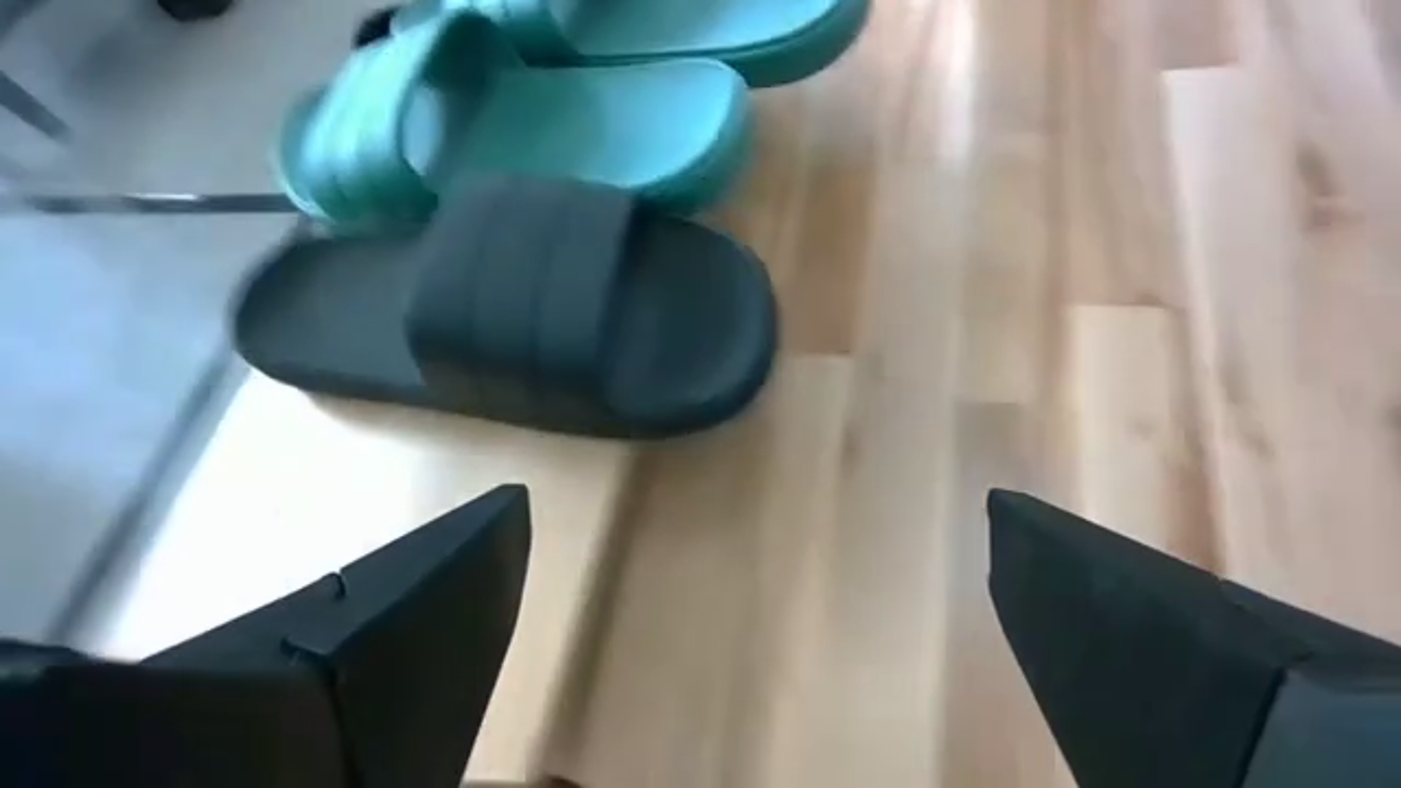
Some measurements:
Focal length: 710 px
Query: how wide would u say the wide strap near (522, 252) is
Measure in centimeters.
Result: 6.4
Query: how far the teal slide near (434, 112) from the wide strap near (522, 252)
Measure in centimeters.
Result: 13.0
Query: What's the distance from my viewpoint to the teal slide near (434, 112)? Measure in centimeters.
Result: 32.2
